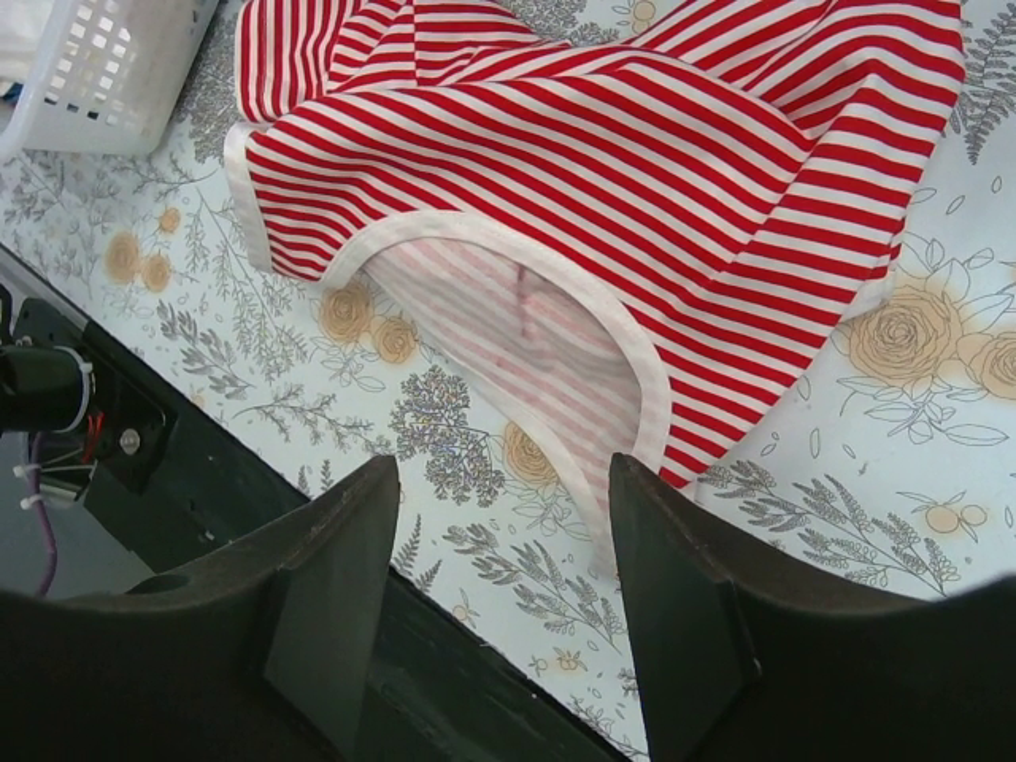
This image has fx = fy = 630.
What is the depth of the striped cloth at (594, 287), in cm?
28.3
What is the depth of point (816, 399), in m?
0.271
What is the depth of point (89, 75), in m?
0.360
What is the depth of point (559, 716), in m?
0.318
